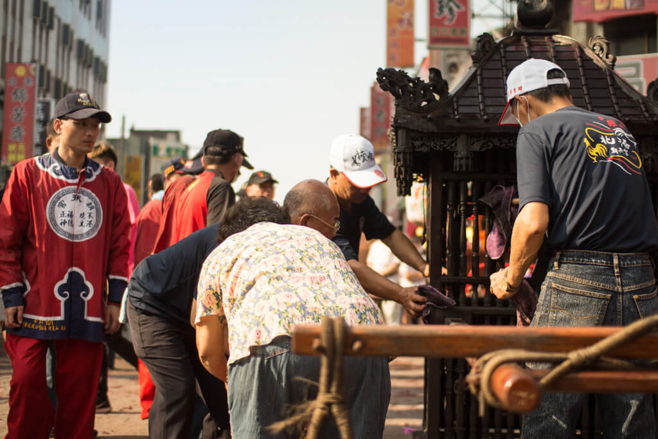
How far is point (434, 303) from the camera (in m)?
3.814
